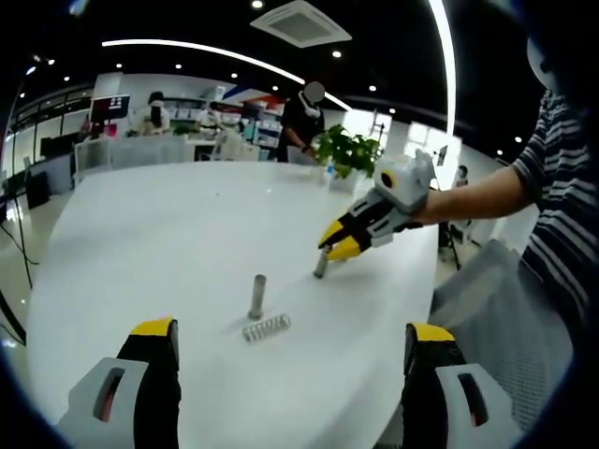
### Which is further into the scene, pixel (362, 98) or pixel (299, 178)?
pixel (362, 98)

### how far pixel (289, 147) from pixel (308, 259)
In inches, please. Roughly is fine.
56

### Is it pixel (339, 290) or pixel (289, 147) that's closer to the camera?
pixel (339, 290)

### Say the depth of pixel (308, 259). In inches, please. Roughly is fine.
14

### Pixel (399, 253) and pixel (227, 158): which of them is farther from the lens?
pixel (227, 158)

